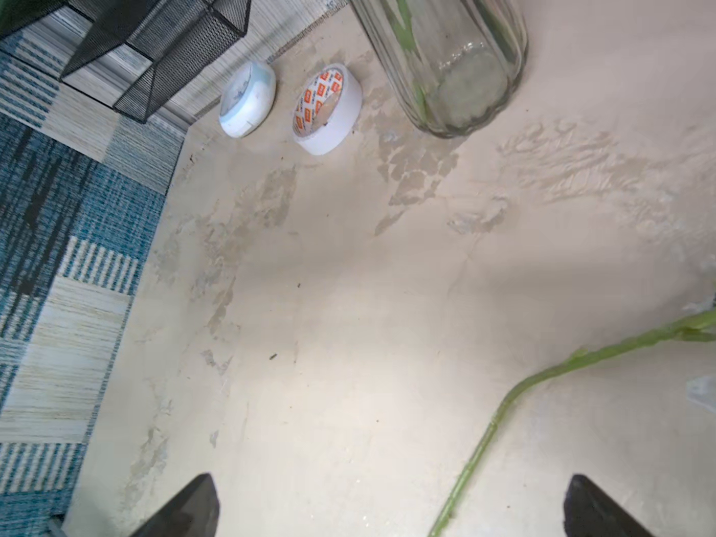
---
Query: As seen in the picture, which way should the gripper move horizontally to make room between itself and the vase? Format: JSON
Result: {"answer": "left"}
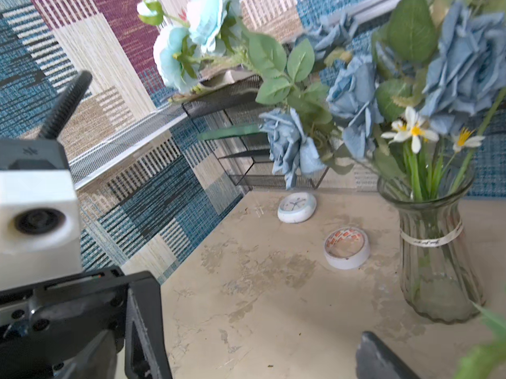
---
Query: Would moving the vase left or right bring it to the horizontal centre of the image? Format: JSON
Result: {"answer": "left"}
